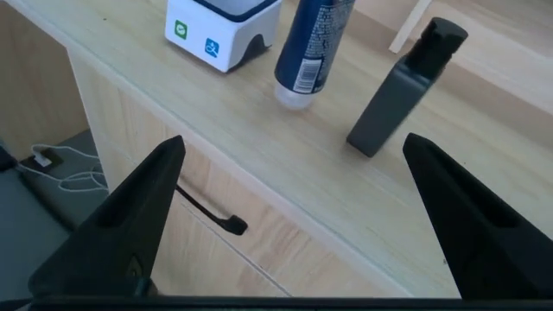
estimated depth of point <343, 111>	35 cm
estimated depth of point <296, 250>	27 cm
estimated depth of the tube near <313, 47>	26 cm
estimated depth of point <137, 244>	8 cm
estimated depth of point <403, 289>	22 cm
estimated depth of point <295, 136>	30 cm
